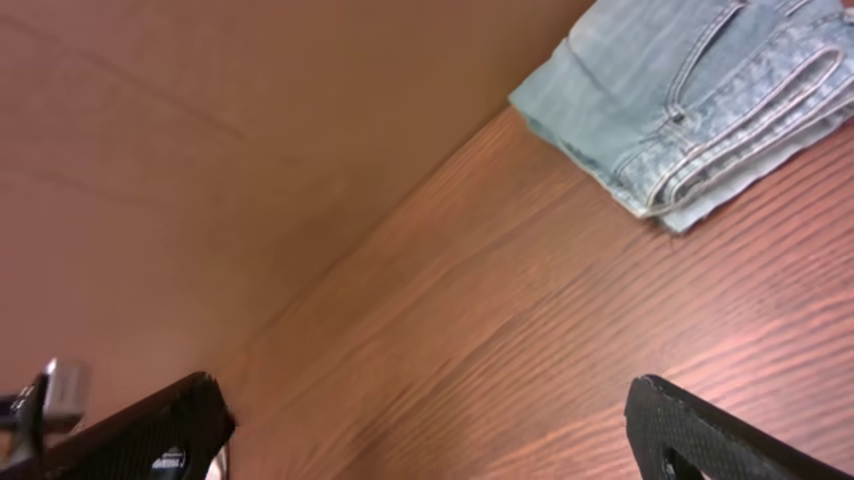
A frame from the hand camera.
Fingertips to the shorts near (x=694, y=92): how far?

15.5 inches.

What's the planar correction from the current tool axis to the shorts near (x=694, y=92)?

Right: 9.1 inches, then up: 1.3 inches.

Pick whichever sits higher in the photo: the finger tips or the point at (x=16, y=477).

The finger tips.

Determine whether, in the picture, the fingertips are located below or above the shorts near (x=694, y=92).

Below.

